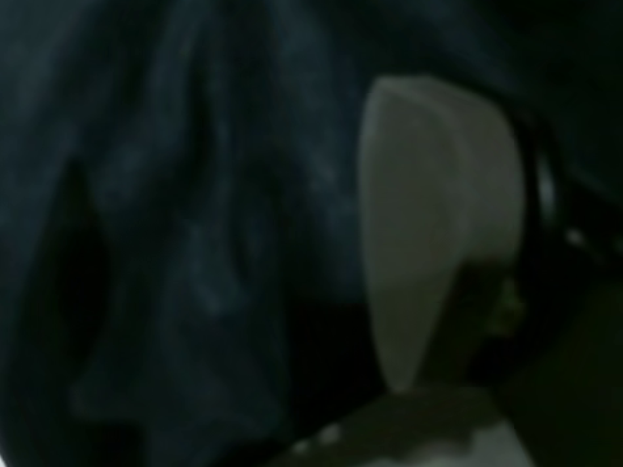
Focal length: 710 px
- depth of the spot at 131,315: 17.8 cm.
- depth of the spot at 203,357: 17.7 cm.
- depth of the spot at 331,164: 17.6 cm.
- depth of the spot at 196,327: 17.7 cm.
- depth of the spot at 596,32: 18.1 cm.
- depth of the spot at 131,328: 17.8 cm.
